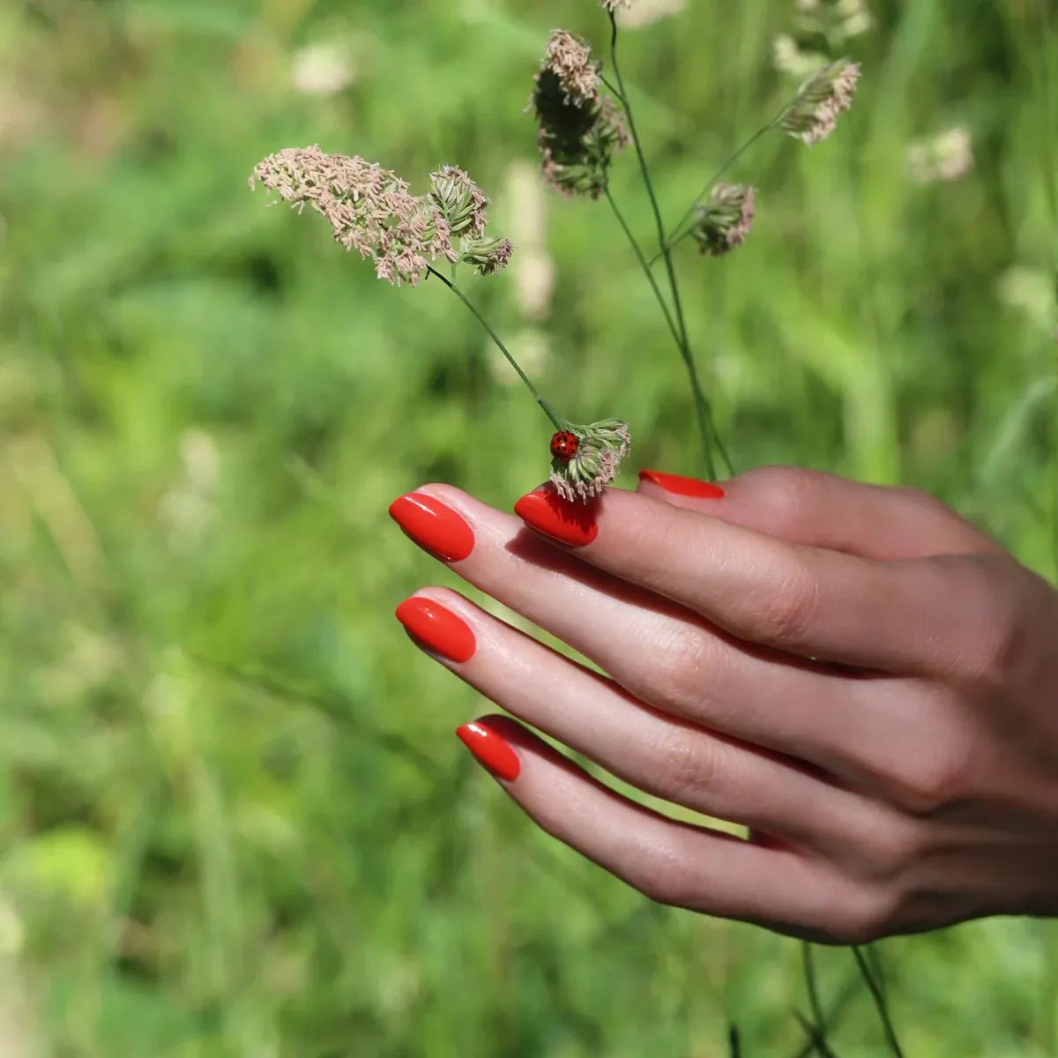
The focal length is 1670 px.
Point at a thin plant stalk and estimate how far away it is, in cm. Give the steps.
Location: (670, 271)
Opposite edges: (609, 15), (714, 475)
Size in pixels = sqrt((714 - 609)^2 + (475 - 15)^2) = 472 px
Physical size ≈ 8.6 cm
Distance = focal length * physical size / size in pixels = 1670 * 8.6 / 472 = 30.4 cm
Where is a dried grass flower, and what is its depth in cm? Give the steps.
Location: (387, 212)
Opposite edges: (256, 165), (510, 254)
Size in pixels = sqrt((510 - 256)^2 + (254 - 165)^2) = 269 px
Physical size ≈ 3.9 cm
Distance = focal length * physical size / size in pixels = 1670 * 3.9 / 269 = 24.2 cm
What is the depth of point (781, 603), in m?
0.296
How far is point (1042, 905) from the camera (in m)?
0.329
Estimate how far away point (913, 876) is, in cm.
31.7
